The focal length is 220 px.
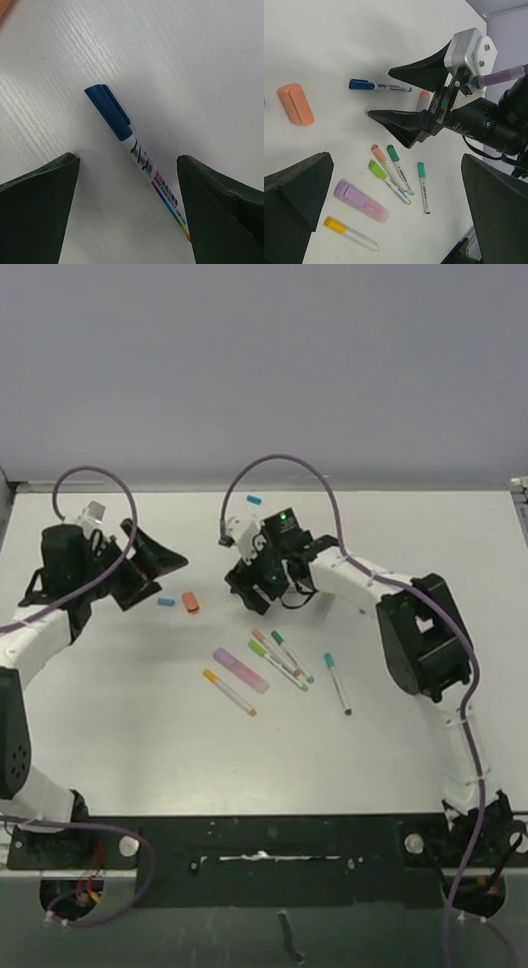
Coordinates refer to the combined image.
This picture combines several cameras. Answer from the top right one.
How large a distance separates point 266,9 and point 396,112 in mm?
173

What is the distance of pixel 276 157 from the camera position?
23.5 cm

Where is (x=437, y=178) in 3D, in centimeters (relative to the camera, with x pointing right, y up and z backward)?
(9.7, -11.1, -52.5)

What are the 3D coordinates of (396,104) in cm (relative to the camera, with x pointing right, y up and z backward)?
(0.1, 4.8, -38.9)

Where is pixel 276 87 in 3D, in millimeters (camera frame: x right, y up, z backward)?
(-123, 46, -232)

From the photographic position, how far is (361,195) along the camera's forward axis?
0.314m

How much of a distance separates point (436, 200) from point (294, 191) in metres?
0.470

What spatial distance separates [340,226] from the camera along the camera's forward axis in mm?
296

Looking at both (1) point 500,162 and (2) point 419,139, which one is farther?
(1) point 500,162

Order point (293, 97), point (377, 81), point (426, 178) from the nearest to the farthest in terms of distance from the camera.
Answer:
point (293, 97) < point (377, 81) < point (426, 178)

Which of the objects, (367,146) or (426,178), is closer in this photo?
(367,146)

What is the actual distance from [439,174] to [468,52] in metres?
0.386

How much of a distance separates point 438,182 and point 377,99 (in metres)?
0.281

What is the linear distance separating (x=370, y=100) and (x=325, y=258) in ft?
0.735

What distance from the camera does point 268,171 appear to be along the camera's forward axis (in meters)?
0.230

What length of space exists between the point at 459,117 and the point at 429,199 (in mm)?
287

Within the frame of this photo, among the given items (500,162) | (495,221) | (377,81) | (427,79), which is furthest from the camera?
(500,162)

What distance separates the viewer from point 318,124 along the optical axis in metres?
0.272

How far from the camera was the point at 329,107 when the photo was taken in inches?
11.17

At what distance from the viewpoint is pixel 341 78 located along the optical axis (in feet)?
0.967

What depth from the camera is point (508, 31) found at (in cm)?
76.7

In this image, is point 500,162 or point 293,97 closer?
point 293,97

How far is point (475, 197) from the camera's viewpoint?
0.119 m
